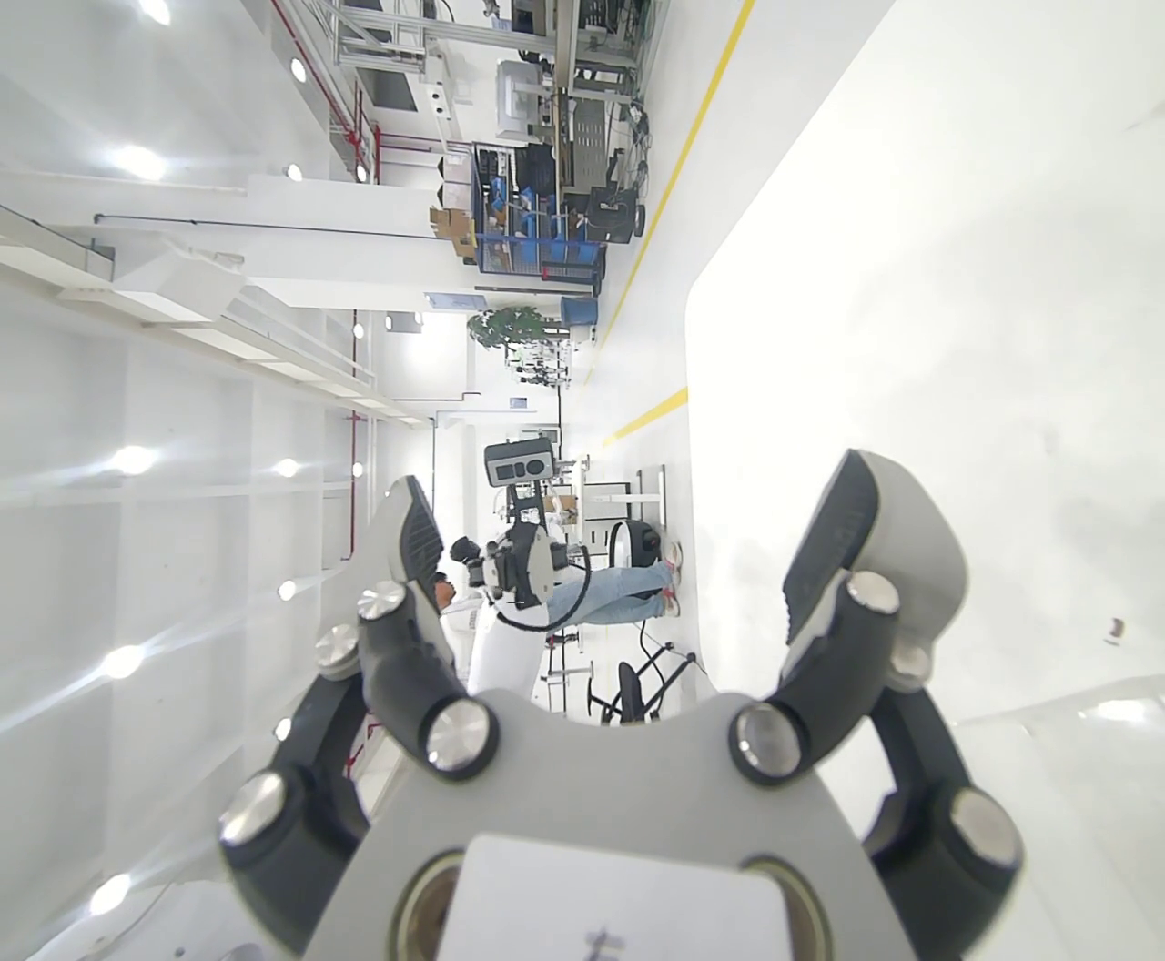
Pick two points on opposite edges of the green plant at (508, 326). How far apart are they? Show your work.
True size ≈ 111.0 cm
Opposite edges: (469, 332), (544, 321)
Size in pixels = √((544 - 469)² + (332 - 321)²) = 76 px
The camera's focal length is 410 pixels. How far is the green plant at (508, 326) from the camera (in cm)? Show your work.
Depth = focal length · true size / size in pixels = 410 · 111.0 / 76 = 598.8 cm
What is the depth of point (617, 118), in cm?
361.0
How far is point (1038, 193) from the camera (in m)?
0.196
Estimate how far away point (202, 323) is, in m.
4.298
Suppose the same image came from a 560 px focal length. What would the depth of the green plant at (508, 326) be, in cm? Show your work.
Depth = focal length · true size / size in pixels = 560 · 111.0 / 76 = 817.9 cm
